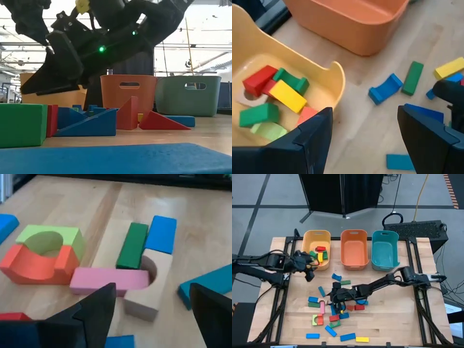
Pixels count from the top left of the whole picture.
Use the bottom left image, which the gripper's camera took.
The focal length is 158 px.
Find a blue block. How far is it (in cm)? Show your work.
Position in the image: (161, 233)
Edge pixels: (149, 231), (174, 237)
Span in the image = √((174 - 149)² + (237 - 231)²) = 26 px
Actual span ≈ 2.9 cm
Distance = focal length × actual span / span in the image = 158 × 2.9 / 26 = 17.6 cm
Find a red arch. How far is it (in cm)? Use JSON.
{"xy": [33, 266], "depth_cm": 16.0}
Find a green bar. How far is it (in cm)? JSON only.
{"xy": [133, 245], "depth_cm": 18.1}
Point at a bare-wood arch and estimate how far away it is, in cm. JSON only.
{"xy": [149, 290], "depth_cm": 13.1}
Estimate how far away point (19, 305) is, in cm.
14.7
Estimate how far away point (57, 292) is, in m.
0.158
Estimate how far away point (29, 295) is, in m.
0.154
